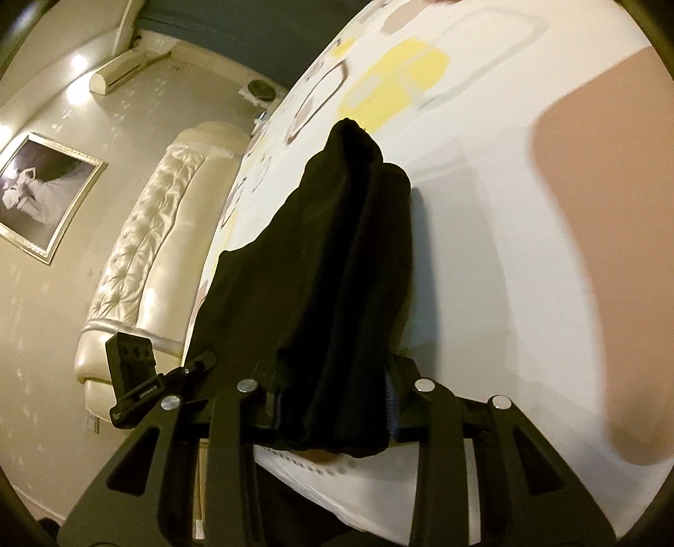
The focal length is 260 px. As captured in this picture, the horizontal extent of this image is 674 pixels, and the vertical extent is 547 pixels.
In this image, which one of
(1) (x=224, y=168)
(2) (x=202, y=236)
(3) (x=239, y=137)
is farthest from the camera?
(3) (x=239, y=137)

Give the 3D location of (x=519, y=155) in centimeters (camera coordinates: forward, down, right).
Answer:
(10.2, -6.1, 9.7)

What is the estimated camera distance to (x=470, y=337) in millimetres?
103

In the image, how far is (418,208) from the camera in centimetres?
15.7

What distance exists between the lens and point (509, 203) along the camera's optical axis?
0.340 feet

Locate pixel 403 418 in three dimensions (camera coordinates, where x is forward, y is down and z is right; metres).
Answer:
(0.062, 0.041, 0.019)

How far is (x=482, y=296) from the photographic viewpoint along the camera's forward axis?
10.5 centimetres

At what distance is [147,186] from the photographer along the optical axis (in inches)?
49.71

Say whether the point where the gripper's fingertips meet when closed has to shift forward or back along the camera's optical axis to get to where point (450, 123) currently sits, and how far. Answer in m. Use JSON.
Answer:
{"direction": "forward", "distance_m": 0.023}

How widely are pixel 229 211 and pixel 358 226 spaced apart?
1101mm

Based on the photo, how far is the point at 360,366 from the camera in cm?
9.1

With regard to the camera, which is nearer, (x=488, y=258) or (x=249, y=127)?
(x=488, y=258)

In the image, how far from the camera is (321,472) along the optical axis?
14.2 centimetres

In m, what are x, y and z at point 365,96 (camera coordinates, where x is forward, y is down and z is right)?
(0.294, -0.236, 0.039)

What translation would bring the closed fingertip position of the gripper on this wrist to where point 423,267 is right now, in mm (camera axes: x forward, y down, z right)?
(10, -38, 48)

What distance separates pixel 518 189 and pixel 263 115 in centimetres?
221.1

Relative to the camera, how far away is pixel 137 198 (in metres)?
1.35

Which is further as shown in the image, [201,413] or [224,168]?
[224,168]

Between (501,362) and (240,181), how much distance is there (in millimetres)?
1330

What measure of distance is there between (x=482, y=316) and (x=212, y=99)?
2.98m

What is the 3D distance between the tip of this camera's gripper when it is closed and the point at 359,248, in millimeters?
51

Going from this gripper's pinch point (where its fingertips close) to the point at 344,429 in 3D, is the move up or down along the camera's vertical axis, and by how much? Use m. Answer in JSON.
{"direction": "down", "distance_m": 0.020}

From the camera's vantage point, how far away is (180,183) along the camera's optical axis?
1.33 meters

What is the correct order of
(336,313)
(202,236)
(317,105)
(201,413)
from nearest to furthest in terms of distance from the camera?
(201,413)
(336,313)
(317,105)
(202,236)

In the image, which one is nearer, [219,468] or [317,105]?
[219,468]

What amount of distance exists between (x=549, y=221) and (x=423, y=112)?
0.15 m

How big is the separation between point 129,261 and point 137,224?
23.8 cm
